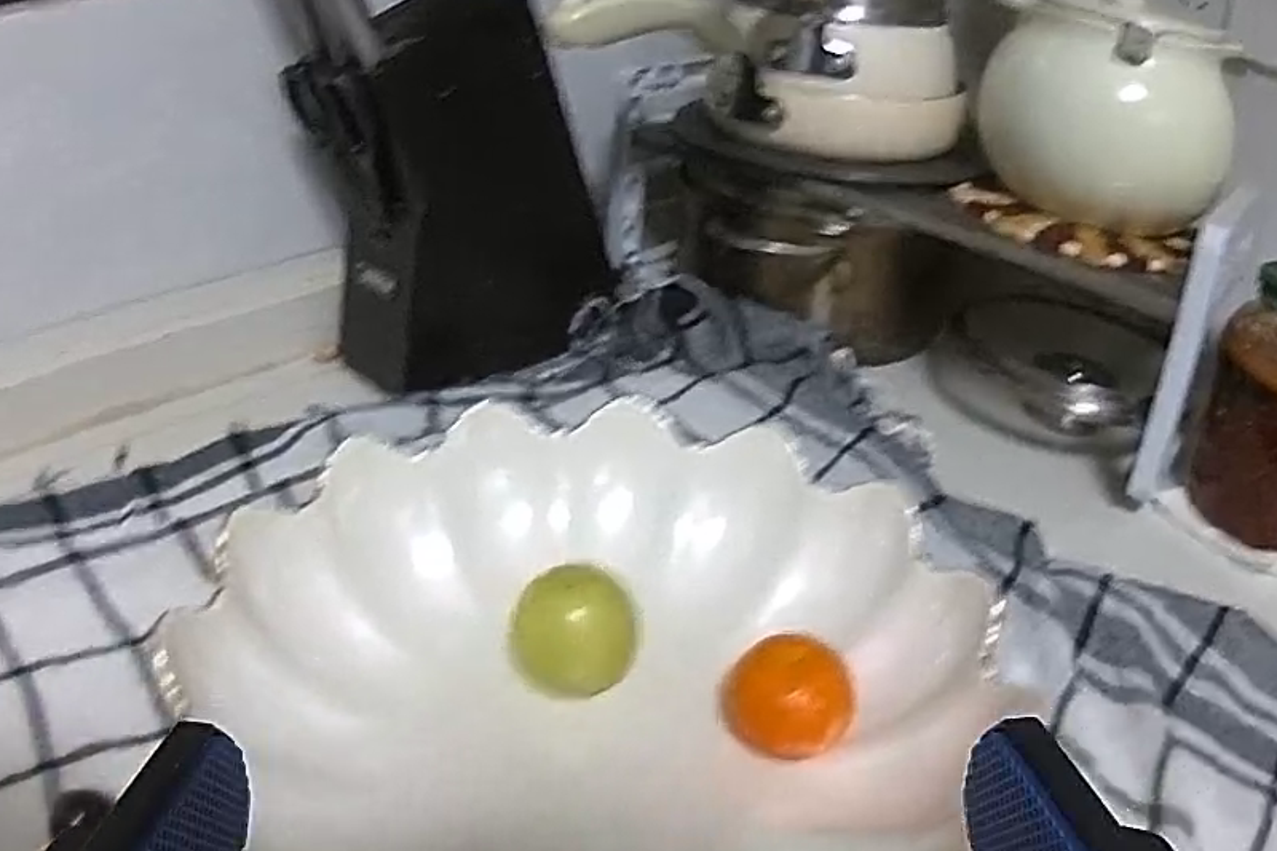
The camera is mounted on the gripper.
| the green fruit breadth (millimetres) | 47 |
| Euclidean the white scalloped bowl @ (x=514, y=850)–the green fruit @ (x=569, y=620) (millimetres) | 85 |
